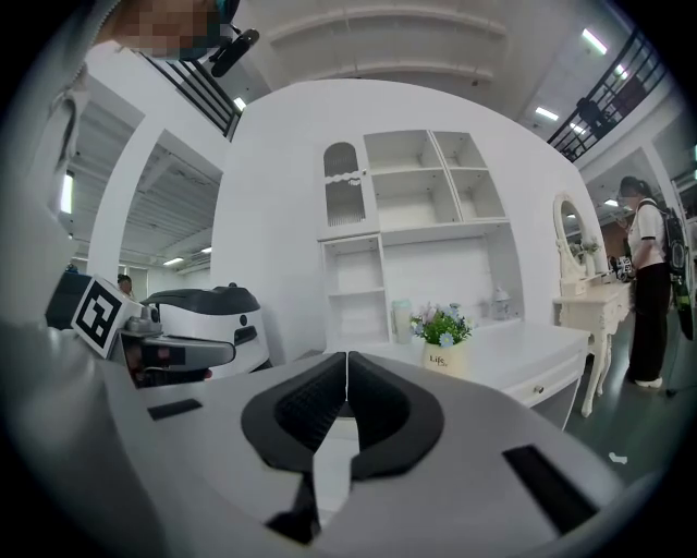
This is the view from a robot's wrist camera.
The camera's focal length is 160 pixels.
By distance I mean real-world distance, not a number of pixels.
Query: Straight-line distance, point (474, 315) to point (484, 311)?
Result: about 7.3 cm
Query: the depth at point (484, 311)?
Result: about 81.7 cm
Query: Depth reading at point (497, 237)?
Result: about 73.1 cm
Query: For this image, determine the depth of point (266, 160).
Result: about 123.1 cm
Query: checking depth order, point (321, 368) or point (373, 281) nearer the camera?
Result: point (321, 368)
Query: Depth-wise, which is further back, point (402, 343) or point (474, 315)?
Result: point (474, 315)
